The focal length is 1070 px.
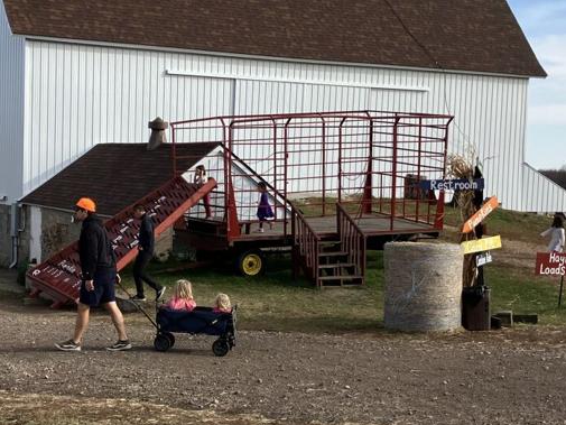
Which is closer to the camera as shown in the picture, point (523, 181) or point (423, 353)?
point (423, 353)

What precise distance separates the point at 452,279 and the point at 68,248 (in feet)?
22.6

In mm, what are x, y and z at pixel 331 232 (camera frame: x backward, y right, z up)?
(-20901, 920, -392)

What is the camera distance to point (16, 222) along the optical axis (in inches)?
985

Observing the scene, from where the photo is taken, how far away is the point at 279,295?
19209 millimetres

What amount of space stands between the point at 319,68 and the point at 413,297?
1434 centimetres

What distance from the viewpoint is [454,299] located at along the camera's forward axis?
1558cm

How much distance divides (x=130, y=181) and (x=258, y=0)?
9655 mm

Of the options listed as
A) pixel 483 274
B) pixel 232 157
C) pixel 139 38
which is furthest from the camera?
pixel 139 38

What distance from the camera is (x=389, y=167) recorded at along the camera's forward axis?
29507mm

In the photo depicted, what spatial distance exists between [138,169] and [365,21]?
36.6ft

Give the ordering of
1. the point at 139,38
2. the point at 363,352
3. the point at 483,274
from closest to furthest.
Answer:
the point at 363,352 < the point at 483,274 < the point at 139,38

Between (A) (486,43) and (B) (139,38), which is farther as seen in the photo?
(A) (486,43)

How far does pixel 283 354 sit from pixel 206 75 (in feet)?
50.2

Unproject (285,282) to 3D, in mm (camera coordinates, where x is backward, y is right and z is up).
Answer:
(-20668, 35, -1340)

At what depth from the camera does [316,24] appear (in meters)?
29.6

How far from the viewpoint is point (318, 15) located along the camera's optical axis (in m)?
30.0

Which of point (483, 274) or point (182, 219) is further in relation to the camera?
point (182, 219)

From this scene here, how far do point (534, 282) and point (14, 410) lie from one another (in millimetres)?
14358

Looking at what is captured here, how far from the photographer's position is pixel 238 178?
79.1 feet

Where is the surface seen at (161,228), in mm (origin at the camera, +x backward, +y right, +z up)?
(-18876, -2152, -278)

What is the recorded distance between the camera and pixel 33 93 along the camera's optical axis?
24756 mm

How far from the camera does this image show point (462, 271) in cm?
1585
